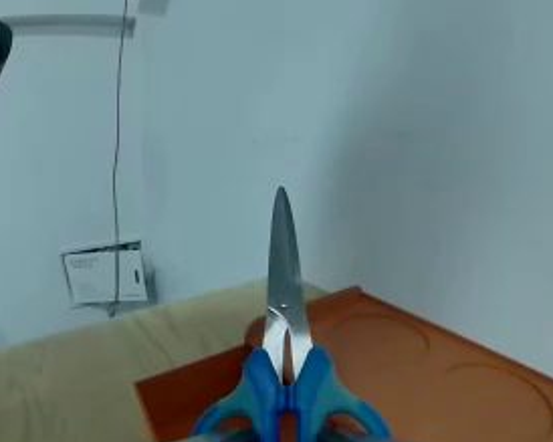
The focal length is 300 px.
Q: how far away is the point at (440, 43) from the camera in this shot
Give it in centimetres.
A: Somewhere near 30.6 cm.
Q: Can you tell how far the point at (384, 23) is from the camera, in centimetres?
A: Roughly 36.1 cm.
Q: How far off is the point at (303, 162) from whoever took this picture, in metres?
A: Depth: 0.511 m.
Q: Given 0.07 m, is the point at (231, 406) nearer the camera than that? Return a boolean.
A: False
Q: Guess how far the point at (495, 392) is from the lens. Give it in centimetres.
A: The point at (495, 392) sits about 15.4 cm away.
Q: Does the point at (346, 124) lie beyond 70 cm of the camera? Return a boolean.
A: False
